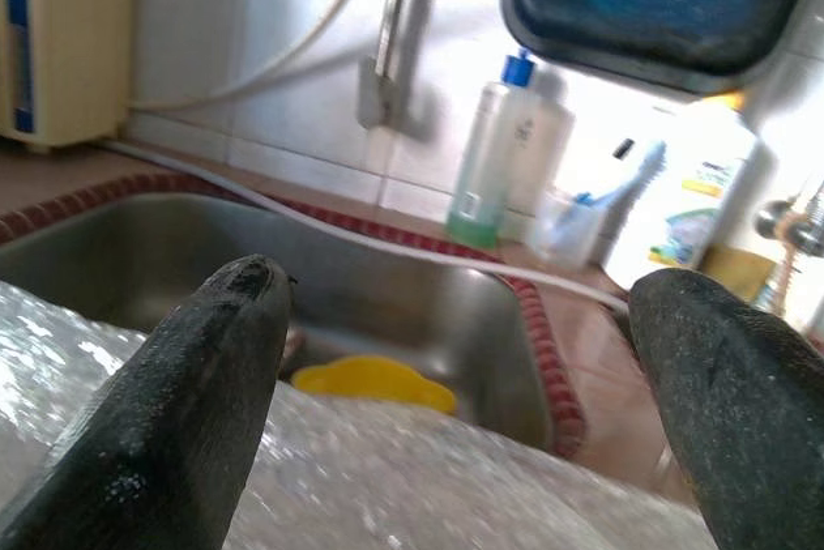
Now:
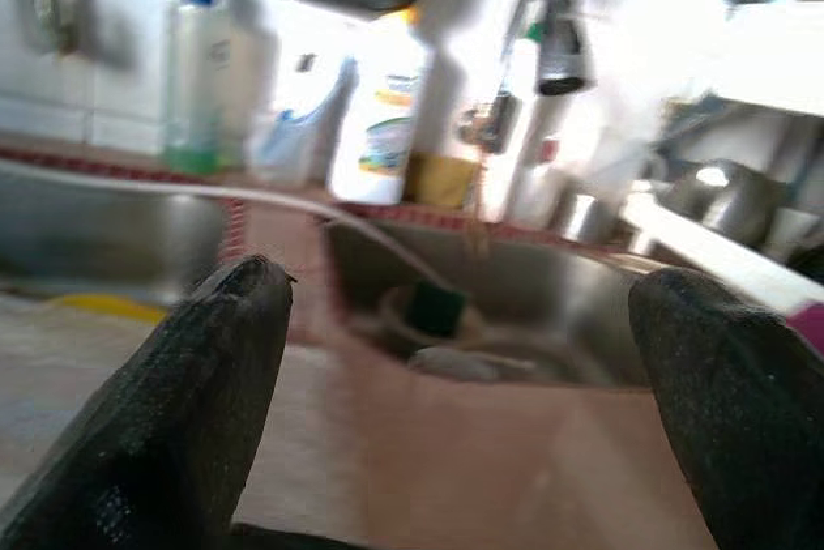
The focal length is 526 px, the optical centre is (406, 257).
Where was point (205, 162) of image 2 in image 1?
[486, 236]
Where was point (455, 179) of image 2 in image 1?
[746, 276]
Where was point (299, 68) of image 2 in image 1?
[617, 154]
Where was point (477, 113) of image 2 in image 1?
[792, 206]
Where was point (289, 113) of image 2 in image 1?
[586, 196]
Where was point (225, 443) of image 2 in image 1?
on the gripper
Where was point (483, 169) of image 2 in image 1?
[793, 270]
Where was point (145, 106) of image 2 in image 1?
[439, 177]
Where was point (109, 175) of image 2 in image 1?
[403, 242]
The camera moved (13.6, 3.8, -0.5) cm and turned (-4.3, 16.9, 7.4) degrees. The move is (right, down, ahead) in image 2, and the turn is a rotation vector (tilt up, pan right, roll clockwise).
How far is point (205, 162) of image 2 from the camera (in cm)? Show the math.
Same point in image 1: (486, 236)
Lens distortion: small
Without the rotation = (486, 236) rotated by (4.3, -16.9, -7.4) degrees = (324, 196)
Shift in x = 324 - 205 = 119 px
Pixels from centre = 324 - 406 = -82 px
Depth = (focal length * move right - pixels from centre * move ahead) / shift = (526 * 13.6 - (-82) * (-0.5)) / 119 = (7153.6 - 41) / 119 = 7112.6 / 119 = 59.8 cm
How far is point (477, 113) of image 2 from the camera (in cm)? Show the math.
Same point in image 1: (792, 206)
Lens distortion: small
Without the rotation = (792, 206) rotated by (4.3, -16.9, -7.4) degrees = (584, 142)
Shift in x = 584 - 477 = 107 px
Pixels from centre = 584 - 406 = 178 px
Depth = (focal length * move right - pixels from centre * move ahead) / shift = (526 * 13.6 - 178 * (-0.5)) / 107 = (7153.6 - (-89)) / 107 = 7242.6 / 107 = 67.7 cm
